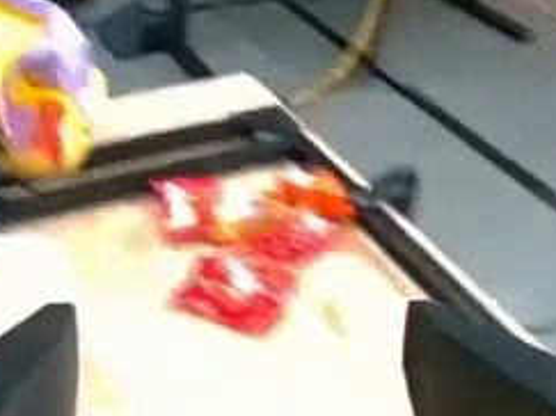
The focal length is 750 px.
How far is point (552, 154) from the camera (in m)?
2.36
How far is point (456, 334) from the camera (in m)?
0.09
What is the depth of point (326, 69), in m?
2.79
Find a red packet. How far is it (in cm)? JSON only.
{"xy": [236, 289], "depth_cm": 57.5}
